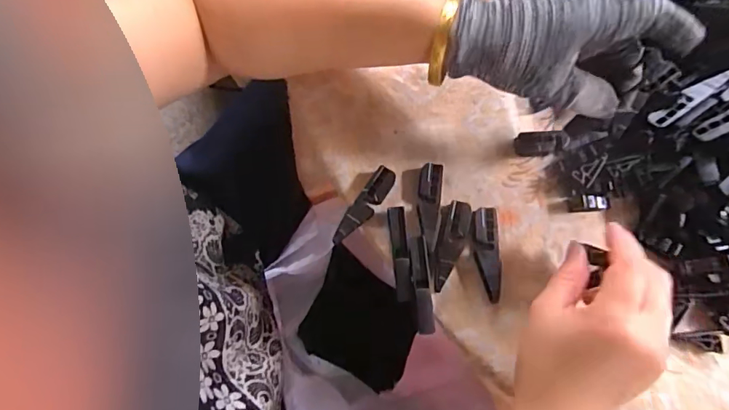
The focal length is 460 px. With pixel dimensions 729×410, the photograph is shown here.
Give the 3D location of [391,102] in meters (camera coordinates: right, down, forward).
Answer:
(0.021, -0.081, 0.361)

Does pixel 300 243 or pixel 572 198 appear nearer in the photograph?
pixel 572 198

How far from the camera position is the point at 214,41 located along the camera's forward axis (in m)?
0.336

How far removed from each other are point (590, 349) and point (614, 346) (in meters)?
0.012

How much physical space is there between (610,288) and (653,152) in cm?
12.7

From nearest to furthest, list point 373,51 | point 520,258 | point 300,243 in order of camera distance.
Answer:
point 373,51
point 520,258
point 300,243

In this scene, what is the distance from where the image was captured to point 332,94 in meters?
0.361

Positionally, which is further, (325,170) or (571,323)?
(325,170)

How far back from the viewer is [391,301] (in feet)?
2.637

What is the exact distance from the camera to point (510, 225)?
1.114ft

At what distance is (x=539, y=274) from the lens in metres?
0.326

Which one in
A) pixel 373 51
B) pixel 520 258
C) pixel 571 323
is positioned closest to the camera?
pixel 571 323

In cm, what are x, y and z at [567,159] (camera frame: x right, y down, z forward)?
(15.1, -3.4, 34.3)

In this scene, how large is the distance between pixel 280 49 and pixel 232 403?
26.6 centimetres

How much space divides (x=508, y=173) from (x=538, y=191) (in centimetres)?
2.6

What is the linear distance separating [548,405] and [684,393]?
12.1cm

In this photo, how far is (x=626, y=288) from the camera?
0.252 m

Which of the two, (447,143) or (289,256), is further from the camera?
(289,256)

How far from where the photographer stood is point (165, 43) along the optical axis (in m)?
0.334

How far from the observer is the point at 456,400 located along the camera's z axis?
1.924ft

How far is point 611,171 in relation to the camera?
0.328 m

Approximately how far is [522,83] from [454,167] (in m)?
0.093

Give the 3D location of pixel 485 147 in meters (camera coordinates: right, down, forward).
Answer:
(0.093, -0.044, 0.354)
